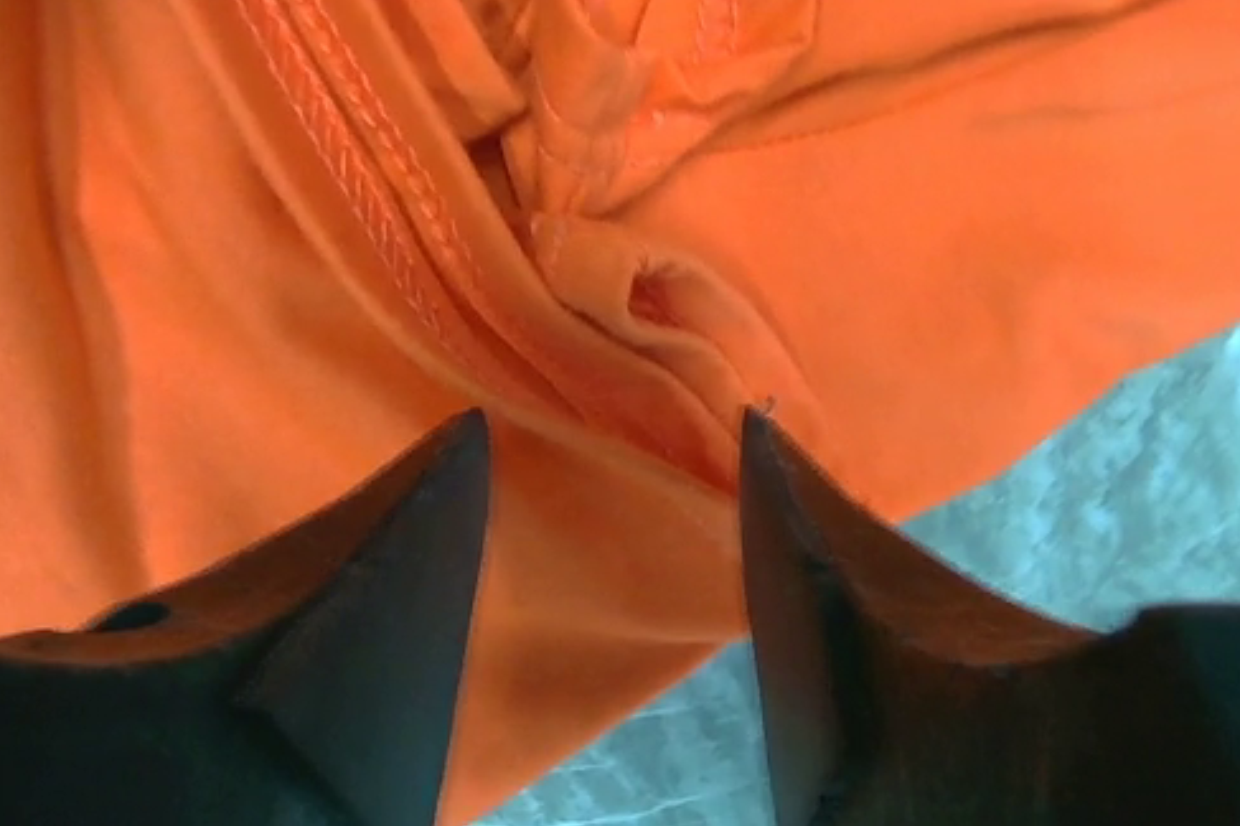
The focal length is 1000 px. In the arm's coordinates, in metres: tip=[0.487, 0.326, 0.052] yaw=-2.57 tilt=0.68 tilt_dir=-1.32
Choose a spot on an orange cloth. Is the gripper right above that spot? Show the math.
Orange cloth: pixel (311, 82)
Spot straight below the gripper: (602, 423)
Error right in the image ≈ -0.039 m
Error up in the image ≈ 0.052 m
Image right, in the arm's axes = (cos(yaw), sin(yaw)) = (cos(-2.57), sin(-2.57)) = (-0.841, -0.541)
Image up, in the arm's axes = (-sin(yaw), cos(yaw)) = (0.541, -0.841)
Move = error right * image right + error up * image up = -0.039 * (-0.841, -0.541) + 0.052 * (0.541, -0.841) = (0.061, -0.023) m
New position = tip + move = (0.487, 0.326) + (0.061, -0.023) = (0.548, 0.303) m
Distance to move = sqrt(0.061^2 + (-0.023)^2) = 0.065 m
Lined up (within 0.02 m)? 0.065 >= 0.02, so no
